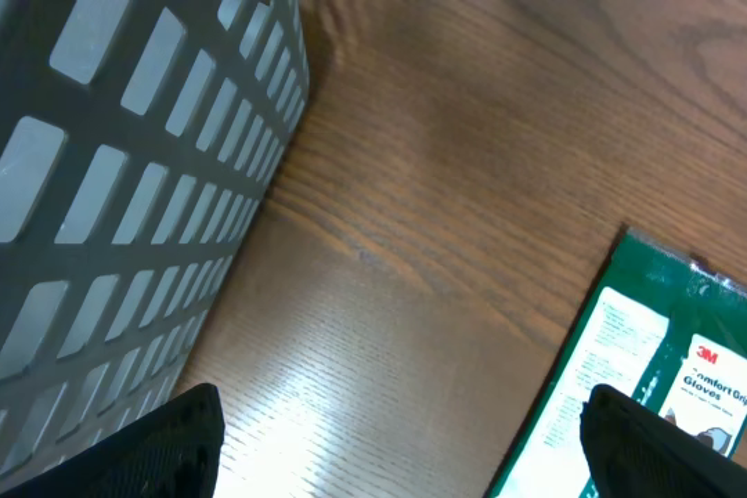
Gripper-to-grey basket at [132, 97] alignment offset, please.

65 millimeters left, then 58 millimeters up

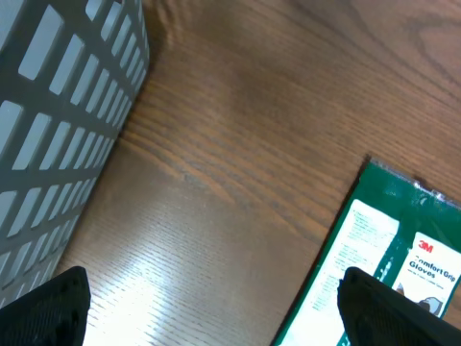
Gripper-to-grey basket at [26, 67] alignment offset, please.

66 millimeters left, then 58 millimeters up

